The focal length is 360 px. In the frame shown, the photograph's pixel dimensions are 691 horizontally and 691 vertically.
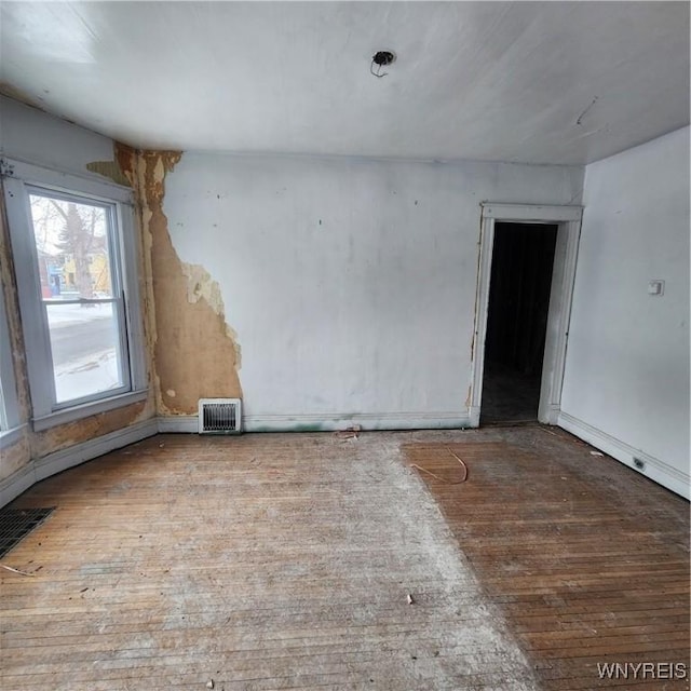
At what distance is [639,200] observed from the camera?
2.95 meters

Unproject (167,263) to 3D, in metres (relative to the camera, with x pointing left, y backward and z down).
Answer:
(1.68, -3.39, -0.77)

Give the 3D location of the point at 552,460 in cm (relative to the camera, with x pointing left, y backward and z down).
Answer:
(-183, -317, 102)

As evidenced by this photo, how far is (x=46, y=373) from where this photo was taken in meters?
2.68

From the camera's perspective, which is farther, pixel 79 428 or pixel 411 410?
pixel 411 410

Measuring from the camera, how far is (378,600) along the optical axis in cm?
175

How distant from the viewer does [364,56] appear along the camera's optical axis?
5.83ft

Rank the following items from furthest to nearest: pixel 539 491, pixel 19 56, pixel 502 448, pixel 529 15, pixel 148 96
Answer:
pixel 502 448 > pixel 539 491 > pixel 148 96 > pixel 19 56 > pixel 529 15

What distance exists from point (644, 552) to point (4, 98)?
4830 mm

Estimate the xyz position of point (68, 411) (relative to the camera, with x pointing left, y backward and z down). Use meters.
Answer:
(2.19, -2.84, 0.53)

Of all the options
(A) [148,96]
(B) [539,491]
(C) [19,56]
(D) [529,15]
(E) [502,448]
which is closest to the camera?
(D) [529,15]

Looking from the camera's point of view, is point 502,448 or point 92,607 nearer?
point 92,607

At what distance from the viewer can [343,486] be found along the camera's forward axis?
2.74 metres

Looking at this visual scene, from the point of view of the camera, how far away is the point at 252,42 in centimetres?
169

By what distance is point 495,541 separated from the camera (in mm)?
2170

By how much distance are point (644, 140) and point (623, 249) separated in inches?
32.9

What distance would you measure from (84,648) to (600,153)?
475cm

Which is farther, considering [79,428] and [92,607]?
[79,428]

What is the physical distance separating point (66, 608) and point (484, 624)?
6.40 ft

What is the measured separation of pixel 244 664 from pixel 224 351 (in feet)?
8.39

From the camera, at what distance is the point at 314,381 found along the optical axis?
144 inches

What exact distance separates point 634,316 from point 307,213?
2.99 meters

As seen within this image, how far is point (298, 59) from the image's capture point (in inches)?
71.8
